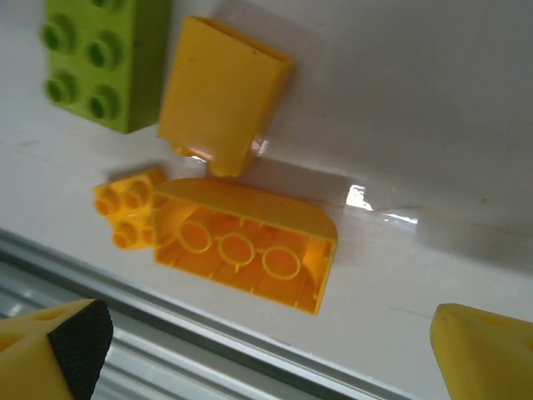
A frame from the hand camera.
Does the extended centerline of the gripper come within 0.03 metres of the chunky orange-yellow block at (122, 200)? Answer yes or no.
no
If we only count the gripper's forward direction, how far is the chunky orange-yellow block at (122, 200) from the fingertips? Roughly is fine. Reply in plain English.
The fingertips would come level with the chunky orange-yellow block at (122, 200) after a forward move of 5 centimetres.
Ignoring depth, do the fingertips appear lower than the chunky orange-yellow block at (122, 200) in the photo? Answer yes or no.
Yes.
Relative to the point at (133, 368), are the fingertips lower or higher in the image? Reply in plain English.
In the image, the fingertips appear higher than the point at (133, 368).
